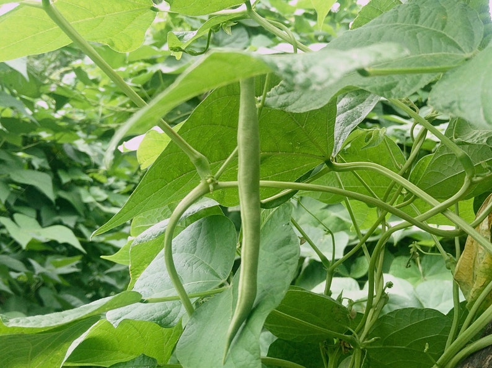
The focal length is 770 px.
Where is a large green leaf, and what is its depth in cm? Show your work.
Position in the image: (217, 144)
Edges: (95, 233), (333, 120)
Size in the image = √((333 − 95)² + (233 − 120)²) = 263 px
Actual size ≈ 14.8 cm
Distance = focal length × actual size ÷ size in the image = 770 × 14.8 ÷ 263 = 43.3 cm
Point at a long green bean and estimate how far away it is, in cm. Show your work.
Position in the image: (248, 206)
Edges: (224, 360), (251, 78)
Size in the image = √((251 − 224)² + (360 − 78)²) = 283 px
Actual size ≈ 12.7 cm
Distance = focal length × actual size ÷ size in the image = 770 × 12.7 ÷ 283 = 34.6 cm
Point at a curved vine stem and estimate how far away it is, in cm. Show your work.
Position in the image: (349, 195)
Edges: (219, 182), (460, 232)
Size in the image = √((460 − 219)² + (232 − 182)²) = 246 px
Actual size ≈ 13.4 cm
Distance = focal length × actual size ÷ size in the image = 770 × 13.4 ÷ 246 = 41.9 cm
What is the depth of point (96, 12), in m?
0.453
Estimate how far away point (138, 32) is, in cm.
48.4
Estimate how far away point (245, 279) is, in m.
0.347
